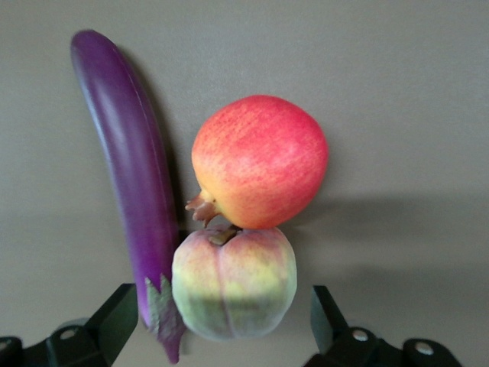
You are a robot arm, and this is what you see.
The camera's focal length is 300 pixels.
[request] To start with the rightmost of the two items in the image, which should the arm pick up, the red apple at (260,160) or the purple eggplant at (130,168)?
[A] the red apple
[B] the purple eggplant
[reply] [A] the red apple
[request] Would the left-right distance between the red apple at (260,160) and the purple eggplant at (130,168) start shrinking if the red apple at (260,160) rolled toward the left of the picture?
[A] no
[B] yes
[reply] [B] yes
